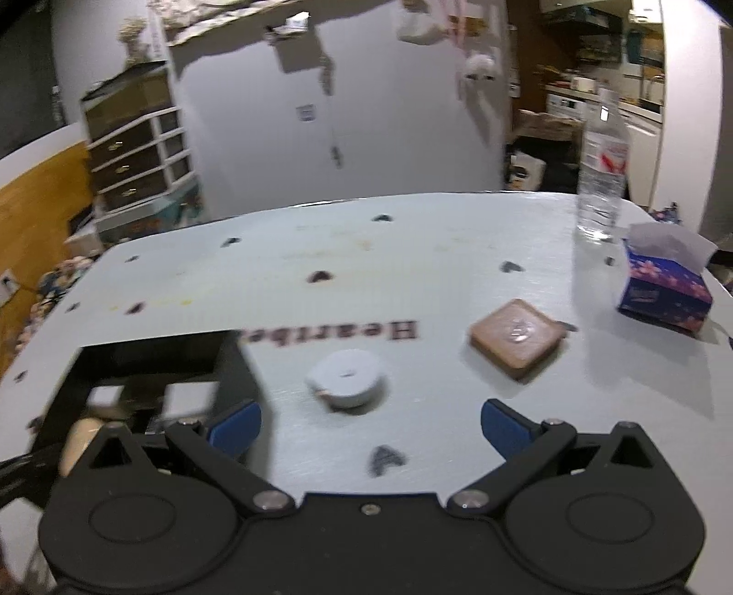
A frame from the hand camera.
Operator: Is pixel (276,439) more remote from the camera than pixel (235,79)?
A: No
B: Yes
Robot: A: No
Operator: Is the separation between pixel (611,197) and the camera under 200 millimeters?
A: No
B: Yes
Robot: A: No
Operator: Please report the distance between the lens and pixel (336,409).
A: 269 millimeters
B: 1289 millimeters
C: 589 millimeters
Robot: A: 269 millimeters
